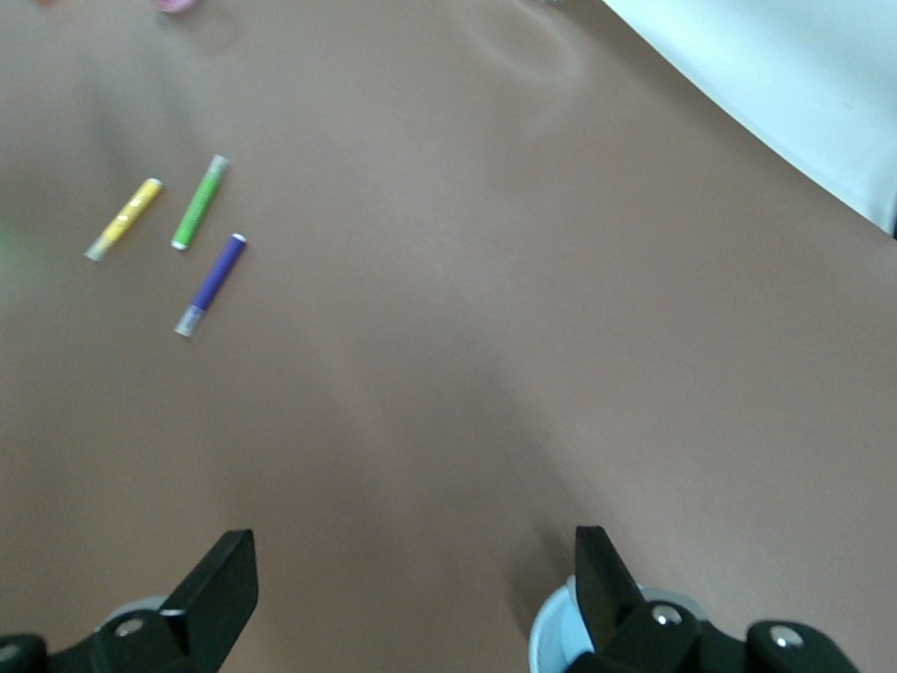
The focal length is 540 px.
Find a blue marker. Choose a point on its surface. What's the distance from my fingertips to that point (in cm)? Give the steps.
Where the fingertips would meet: pixel (416, 536), depth: about 16.4 cm
Blue marker: pixel (234, 246), depth: about 62.6 cm
Forward = object depth - fingertip depth = 62.6 - 16.4 = 46.2 cm
Right of the fingertips: about -24.0 cm
Down from the fingertips: about -16.7 cm
Distance = sqrt(forward^2 + right^2 + down^2) = sqrt(46.2^2 + (-24.0)^2 + (-16.7)^2) = 54.7 cm
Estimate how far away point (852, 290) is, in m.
0.427
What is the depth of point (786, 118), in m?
0.498
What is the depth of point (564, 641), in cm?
38.7
